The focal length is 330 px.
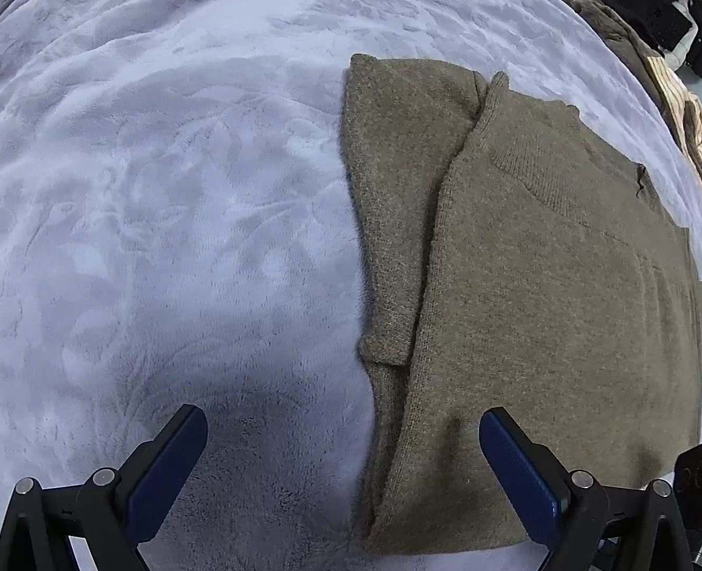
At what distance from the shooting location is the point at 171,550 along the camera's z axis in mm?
90

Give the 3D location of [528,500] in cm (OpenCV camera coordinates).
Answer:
(4.9, 5.6, 6.5)

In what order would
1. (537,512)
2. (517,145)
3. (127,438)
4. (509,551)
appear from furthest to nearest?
(517,145), (509,551), (127,438), (537,512)

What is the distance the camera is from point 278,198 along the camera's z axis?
5.51 inches

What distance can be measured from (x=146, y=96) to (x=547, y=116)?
27.4 cm

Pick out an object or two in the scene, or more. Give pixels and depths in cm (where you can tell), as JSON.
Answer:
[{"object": "black garment", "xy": [678, 16]}, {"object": "pale lavender blanket", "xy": [126, 216], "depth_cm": 12.2}, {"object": "olive-brown knit sweater", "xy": [549, 297], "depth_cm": 16.4}]

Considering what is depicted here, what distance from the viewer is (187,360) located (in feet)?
0.38

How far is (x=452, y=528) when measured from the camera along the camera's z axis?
116 millimetres

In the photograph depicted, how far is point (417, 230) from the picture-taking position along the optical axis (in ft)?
0.48

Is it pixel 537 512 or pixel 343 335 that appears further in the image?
pixel 343 335

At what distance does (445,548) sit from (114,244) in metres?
0.21

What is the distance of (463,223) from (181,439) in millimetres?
152

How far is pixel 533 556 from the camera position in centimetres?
12.4

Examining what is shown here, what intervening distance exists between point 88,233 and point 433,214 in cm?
16.5

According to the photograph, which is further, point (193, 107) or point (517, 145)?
point (517, 145)

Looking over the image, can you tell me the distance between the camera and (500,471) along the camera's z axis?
8.5 centimetres

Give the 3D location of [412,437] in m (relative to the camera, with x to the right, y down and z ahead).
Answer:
(0.026, 0.064, 0.126)

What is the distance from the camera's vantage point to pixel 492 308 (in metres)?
0.15
